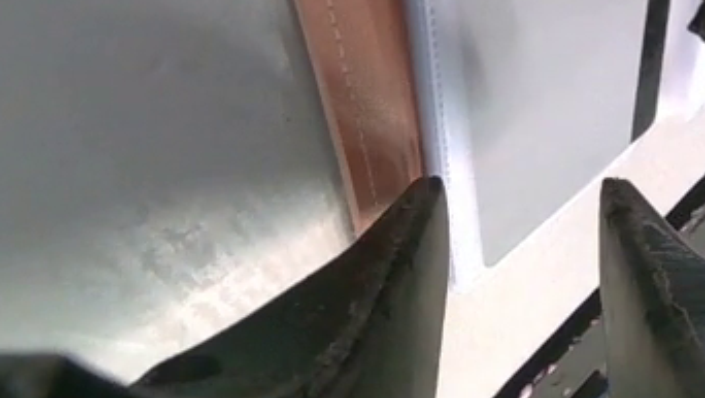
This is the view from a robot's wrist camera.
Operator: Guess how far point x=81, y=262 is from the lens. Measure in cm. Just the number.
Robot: 12.3
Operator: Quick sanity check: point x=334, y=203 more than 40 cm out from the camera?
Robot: No
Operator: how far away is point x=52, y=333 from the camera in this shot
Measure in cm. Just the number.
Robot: 12.8
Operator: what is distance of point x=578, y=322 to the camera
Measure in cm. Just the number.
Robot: 27.2
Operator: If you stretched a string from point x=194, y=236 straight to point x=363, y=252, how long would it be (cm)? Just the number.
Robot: 3.2
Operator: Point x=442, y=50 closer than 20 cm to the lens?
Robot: Yes
